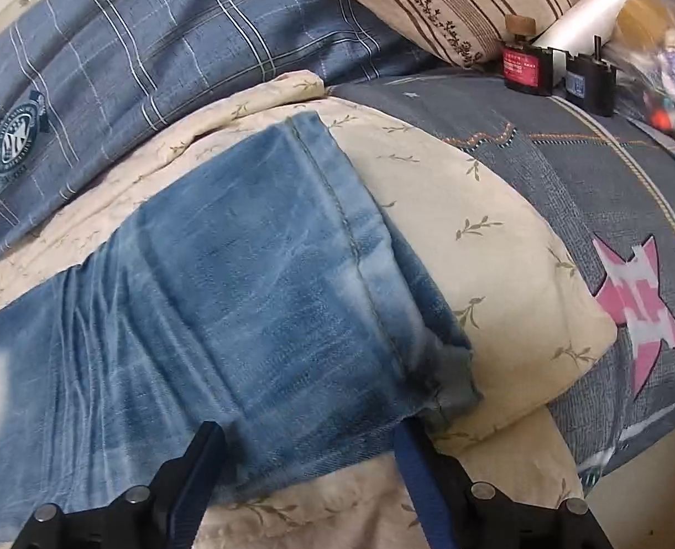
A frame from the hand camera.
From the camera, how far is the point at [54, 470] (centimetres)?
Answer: 10.6
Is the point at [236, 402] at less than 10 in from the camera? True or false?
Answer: True
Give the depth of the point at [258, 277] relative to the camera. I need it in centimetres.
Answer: 14.3
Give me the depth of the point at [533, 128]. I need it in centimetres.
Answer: 21.9
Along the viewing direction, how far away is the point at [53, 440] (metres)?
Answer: 0.117
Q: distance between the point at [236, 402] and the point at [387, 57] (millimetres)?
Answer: 499
